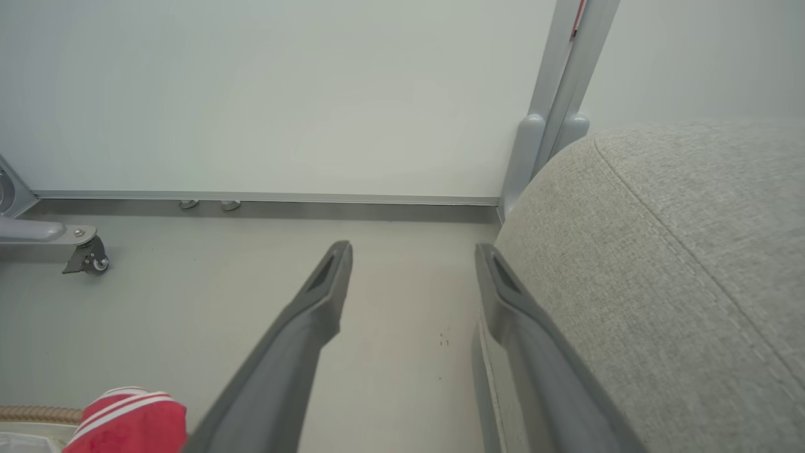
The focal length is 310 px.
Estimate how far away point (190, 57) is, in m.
0.423
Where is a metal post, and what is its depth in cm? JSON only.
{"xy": [560, 95], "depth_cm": 45.6}
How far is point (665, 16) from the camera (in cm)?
38.3
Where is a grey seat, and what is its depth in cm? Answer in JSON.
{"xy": [679, 264], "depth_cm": 13.5}
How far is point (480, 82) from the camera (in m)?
0.442
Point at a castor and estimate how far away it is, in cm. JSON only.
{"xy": [87, 262], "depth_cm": 49.4}
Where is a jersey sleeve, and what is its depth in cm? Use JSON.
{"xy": [126, 416], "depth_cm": 20.3}
